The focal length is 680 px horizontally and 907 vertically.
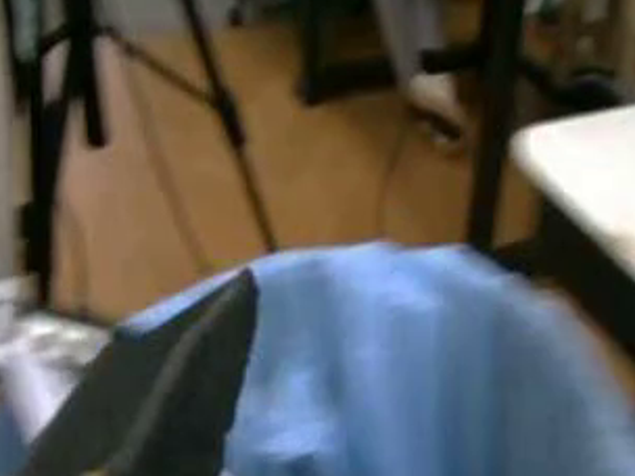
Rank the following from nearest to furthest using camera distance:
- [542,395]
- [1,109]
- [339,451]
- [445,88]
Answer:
[542,395]
[339,451]
[1,109]
[445,88]

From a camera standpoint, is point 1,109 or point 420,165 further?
point 420,165

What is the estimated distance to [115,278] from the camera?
5.194 feet

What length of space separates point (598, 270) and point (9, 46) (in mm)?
688

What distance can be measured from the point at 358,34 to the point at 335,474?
7.629 feet

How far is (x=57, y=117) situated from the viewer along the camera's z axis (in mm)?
881

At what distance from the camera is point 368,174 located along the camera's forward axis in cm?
195.1

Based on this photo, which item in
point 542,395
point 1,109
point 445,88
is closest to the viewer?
point 542,395

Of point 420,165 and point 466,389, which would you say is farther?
point 420,165

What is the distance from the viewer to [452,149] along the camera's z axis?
6.870 feet

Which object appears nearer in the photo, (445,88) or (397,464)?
(397,464)

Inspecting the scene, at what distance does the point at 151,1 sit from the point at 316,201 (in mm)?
1188

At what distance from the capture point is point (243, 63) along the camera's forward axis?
238.7cm

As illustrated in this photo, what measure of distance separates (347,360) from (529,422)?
0.078m

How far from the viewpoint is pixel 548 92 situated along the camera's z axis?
2041mm

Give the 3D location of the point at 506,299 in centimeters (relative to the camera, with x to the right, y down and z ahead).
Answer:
(7.1, 1.7, 24.9)

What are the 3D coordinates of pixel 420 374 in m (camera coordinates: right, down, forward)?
(0.041, 0.040, 0.264)

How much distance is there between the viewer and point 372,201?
1.862 meters

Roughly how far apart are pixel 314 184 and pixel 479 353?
5.434ft

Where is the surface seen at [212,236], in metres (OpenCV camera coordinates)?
(-0.245, 0.001, 1.702)

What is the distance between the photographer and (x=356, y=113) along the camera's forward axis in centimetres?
220.1

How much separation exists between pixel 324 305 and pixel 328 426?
37 millimetres

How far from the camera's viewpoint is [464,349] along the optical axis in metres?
0.252
